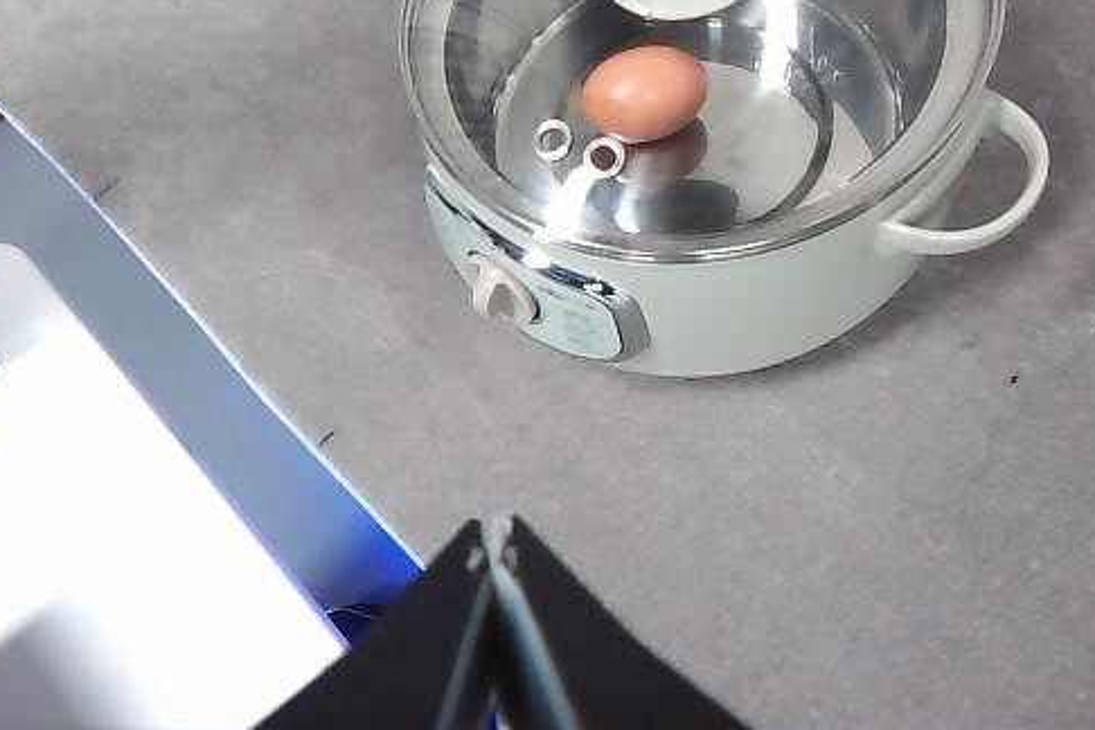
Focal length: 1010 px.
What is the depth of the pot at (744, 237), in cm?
38.9
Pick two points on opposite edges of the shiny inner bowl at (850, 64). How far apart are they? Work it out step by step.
True size ≈ 24.2 cm
Edge pixels: (404, 34), (999, 34)
Size in the image = 999 − 404 = 595 px
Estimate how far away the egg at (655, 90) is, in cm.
43.1
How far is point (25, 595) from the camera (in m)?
0.511
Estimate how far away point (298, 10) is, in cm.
64.0
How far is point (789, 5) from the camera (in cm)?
49.8
